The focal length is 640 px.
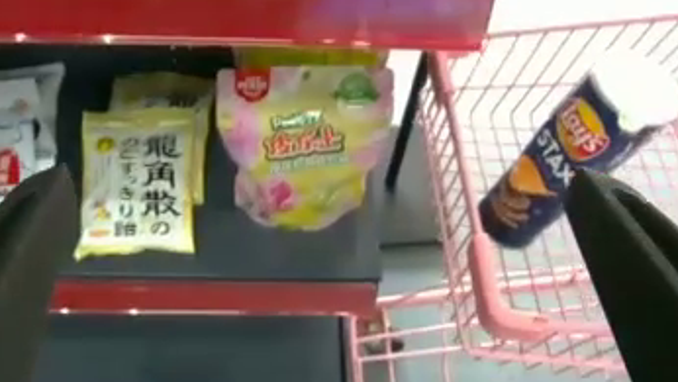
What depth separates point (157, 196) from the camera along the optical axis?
0.705 metres

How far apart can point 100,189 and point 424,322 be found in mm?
696

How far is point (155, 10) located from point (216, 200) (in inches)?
16.00

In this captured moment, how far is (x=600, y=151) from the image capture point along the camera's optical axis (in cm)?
51.5

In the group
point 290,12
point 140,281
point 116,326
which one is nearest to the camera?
point 290,12

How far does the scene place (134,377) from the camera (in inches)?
38.94

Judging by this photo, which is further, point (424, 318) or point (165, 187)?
point (424, 318)

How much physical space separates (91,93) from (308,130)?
0.335m

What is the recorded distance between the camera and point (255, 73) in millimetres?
610

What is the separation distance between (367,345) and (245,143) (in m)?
0.582

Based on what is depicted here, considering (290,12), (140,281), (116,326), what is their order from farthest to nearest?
(116,326) > (140,281) > (290,12)

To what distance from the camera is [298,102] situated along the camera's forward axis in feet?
2.037

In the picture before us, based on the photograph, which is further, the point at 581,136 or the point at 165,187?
the point at 165,187

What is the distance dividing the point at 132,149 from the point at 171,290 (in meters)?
0.171

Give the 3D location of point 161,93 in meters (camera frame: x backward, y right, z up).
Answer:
(-0.790, -0.223, 0.122)

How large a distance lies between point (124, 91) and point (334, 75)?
0.312 metres

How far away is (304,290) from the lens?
70.6cm

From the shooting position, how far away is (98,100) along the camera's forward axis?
788mm

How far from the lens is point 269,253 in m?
0.712

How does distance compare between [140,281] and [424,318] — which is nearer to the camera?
[140,281]

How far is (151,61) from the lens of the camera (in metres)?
0.800

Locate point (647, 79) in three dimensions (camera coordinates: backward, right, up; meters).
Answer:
(-0.501, 0.224, 0.081)

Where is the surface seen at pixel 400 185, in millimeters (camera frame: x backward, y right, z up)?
(-1397, 127, 11)
